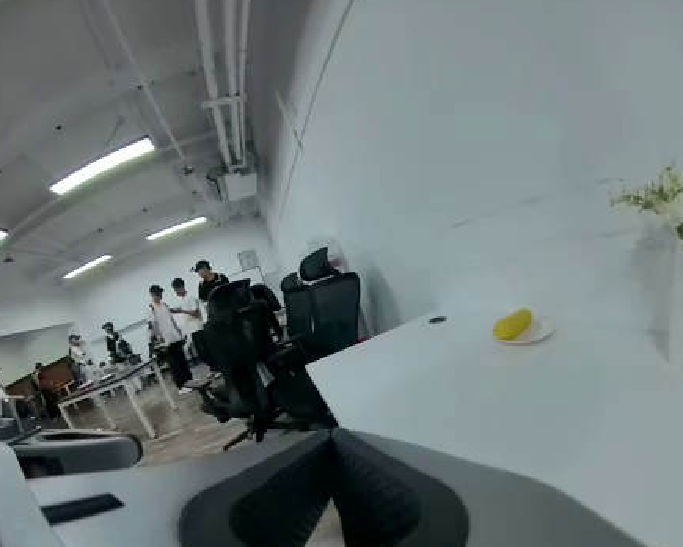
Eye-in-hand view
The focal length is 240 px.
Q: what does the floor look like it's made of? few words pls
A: Wood or wood-look planks
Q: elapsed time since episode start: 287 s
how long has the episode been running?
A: It's been running for 287 s.
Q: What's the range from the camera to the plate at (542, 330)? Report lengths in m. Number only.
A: 0.45
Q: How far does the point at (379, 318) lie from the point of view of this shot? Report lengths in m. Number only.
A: 1.54
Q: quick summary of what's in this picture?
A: A tilted wide-angle view of a workspace with a white table holding a yellow object on a plate, black office chairs beside it, and several people standing in the background, with part of the gripper at the bottom.
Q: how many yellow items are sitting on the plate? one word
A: One
